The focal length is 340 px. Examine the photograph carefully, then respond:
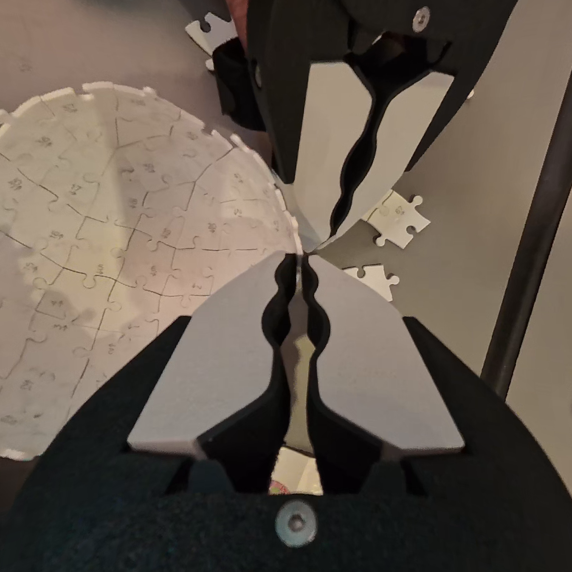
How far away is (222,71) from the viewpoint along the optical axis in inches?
5.00

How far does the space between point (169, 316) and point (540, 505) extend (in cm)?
18.0

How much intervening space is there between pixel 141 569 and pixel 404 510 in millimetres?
37

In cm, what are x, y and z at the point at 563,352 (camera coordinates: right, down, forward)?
(19.1, 4.6, 22.7)

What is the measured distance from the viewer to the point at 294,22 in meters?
0.088

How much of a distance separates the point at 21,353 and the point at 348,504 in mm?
150

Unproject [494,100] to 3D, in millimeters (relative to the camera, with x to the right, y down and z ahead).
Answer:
(128, -113, 204)

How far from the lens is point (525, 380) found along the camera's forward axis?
0.227 meters

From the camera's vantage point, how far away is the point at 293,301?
0.690 ft

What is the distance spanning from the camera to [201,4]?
0.188 meters

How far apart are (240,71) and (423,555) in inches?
5.56

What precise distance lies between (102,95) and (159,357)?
0.107 metres

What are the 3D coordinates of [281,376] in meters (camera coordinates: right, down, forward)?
(-0.001, 0.021, 0.077)

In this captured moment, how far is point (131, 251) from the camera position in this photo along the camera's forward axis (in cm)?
19.0

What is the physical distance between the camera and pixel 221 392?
0.073m

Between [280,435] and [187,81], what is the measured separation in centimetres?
21.1

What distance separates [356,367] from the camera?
0.258ft

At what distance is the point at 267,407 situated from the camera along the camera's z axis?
7.0 centimetres
